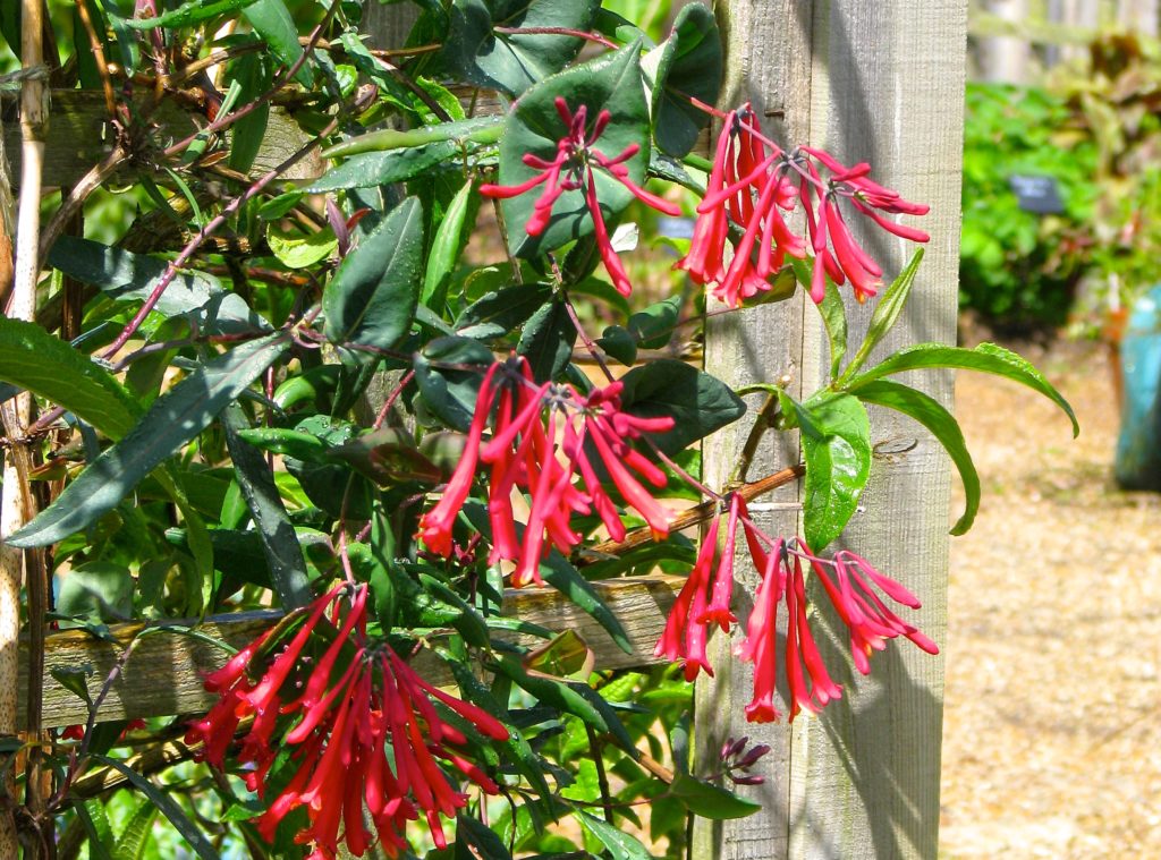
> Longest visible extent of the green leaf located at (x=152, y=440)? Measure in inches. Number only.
3.4
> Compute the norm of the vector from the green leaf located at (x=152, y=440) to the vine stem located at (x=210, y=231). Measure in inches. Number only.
3.6
